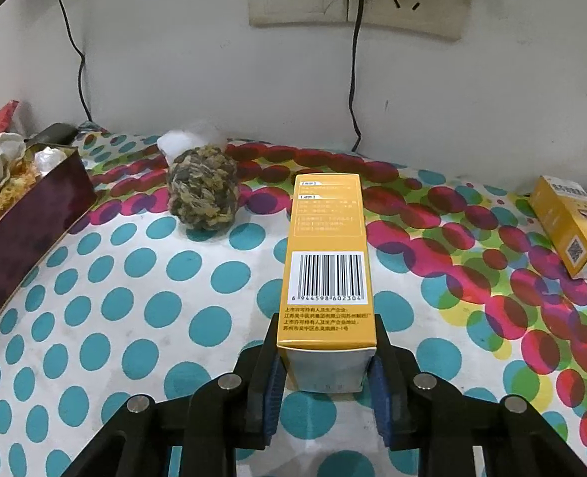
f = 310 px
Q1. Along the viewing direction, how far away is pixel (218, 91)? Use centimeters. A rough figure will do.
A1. 28

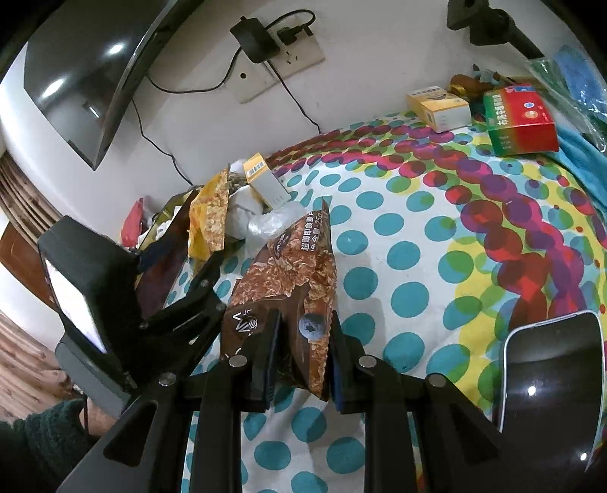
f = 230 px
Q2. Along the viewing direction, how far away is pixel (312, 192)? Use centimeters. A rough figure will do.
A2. 26

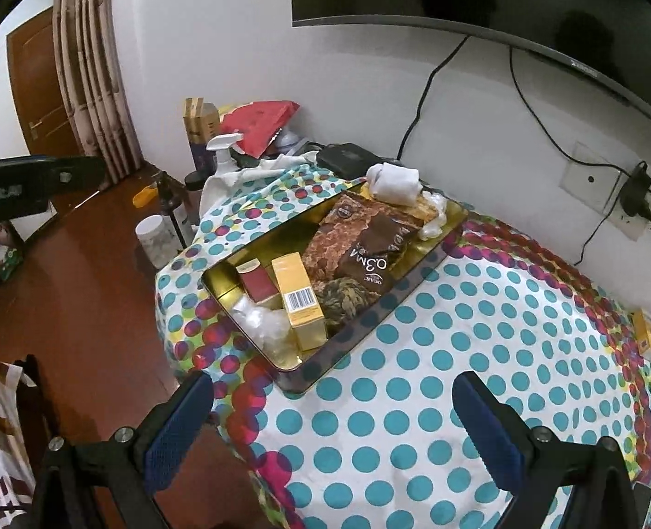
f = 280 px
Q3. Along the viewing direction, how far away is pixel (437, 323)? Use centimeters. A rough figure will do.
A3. 30

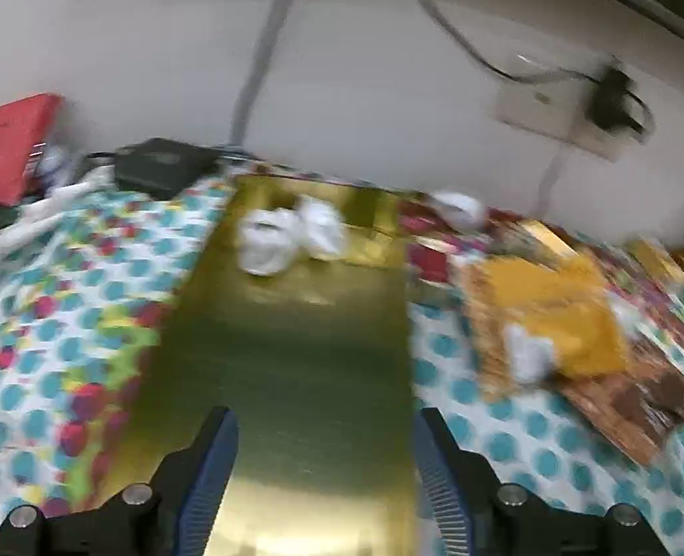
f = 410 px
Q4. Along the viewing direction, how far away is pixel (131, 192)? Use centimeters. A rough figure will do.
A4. 42

